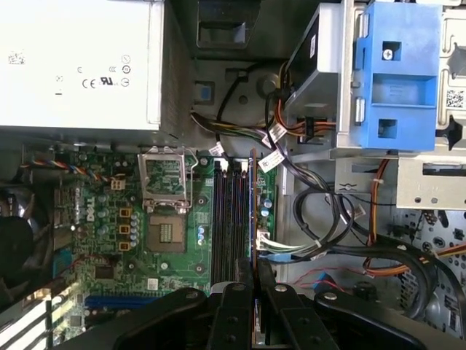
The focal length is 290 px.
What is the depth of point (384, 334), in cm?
8.6
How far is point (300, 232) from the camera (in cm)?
32.8
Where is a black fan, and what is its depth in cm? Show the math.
Location: (26, 247)
Opposite edges: (26, 188), (26, 294)
Apparent span = 294 − 188 = 106 px
Actual span ≈ 8.8 cm
Distance from the camera = focal length × actual span / apparent span = 290 × 8.8 / 106 = 24.1 cm
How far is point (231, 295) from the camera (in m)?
0.105
